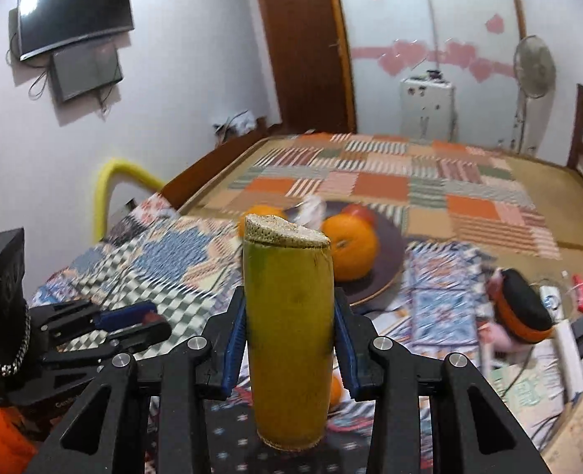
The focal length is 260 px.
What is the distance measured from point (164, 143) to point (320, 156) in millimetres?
1052

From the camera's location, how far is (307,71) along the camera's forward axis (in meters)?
2.28

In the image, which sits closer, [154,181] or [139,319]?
[139,319]

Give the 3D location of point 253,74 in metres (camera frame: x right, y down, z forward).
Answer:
(-0.386, -1.680, 2.269)

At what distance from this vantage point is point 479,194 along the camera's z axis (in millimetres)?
677

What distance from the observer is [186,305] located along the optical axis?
0.28 meters

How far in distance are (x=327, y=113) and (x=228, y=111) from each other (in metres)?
1.09

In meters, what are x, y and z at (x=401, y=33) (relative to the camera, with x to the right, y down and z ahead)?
(0.828, -1.504, 1.323)

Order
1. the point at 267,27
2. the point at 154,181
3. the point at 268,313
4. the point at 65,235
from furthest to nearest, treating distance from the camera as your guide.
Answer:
the point at 267,27 > the point at 154,181 > the point at 65,235 > the point at 268,313

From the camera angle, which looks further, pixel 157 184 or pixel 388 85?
pixel 388 85

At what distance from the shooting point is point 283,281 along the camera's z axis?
0.277 ft

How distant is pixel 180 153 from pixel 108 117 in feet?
2.02

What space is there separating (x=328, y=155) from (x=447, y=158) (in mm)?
528

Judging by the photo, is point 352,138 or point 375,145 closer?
point 375,145

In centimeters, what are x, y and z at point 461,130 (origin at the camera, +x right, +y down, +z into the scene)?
(134.7, -83.4, 157.6)

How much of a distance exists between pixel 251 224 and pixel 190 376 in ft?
0.18

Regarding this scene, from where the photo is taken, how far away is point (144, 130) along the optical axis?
1.27 meters

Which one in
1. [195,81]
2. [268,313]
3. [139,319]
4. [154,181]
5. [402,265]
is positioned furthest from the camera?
[195,81]

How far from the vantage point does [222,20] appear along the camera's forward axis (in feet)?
5.38

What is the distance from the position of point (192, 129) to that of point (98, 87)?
0.85 metres

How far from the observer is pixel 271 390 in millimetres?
87

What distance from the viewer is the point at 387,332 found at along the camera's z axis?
216 millimetres

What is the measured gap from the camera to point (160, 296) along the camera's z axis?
29.7cm
